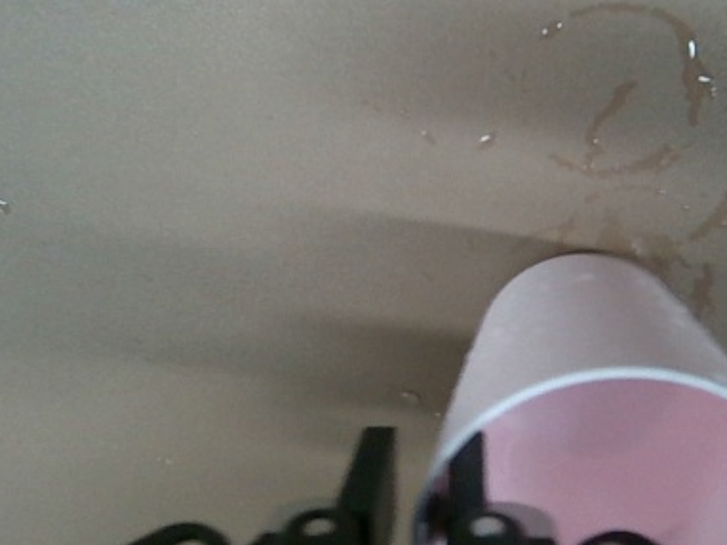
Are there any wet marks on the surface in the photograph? Yes, there are wet marks and droplets on the surface.
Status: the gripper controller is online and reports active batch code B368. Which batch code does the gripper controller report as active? Batch code B368.
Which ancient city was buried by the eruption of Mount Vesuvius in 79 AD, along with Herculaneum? The city of Pompeii was buried by that eruption.
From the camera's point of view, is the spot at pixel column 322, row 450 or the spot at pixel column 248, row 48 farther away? The spot at pixel column 322, row 450
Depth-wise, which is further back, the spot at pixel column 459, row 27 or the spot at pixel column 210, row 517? The spot at pixel column 210, row 517
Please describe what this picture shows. The picture shows a pink cup on a plain greyish-brown surface with wet marks and droplets, with the dark fingers of a gripper at the bottom edge.
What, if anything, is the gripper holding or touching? One finger of the gripper extends inside the pink cup and appears to be at its wall.
